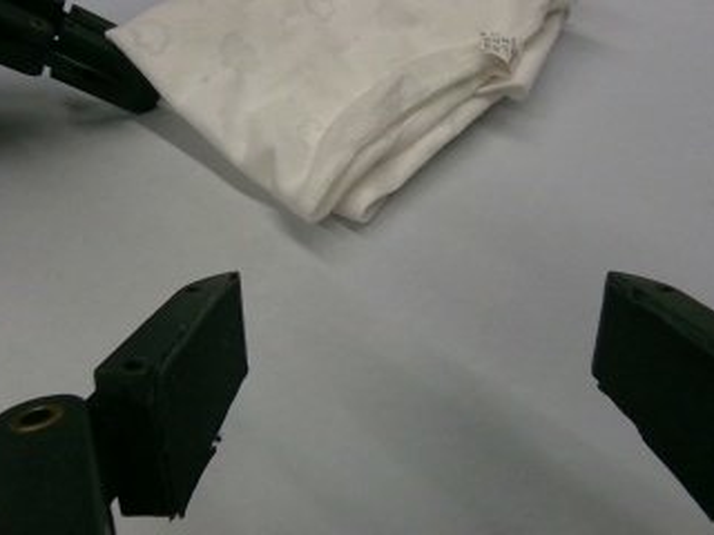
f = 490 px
Depth of point (56,275) from the viewer in centimetres? A rough figure will do.

17

Estimate, in the real 3D scene, the distance from point (579,453) to point (32,304). Use centimetres. A rough figure will do.

17

Distance from camera: which is greater, point (54,375) or point (579,453)?

point (54,375)

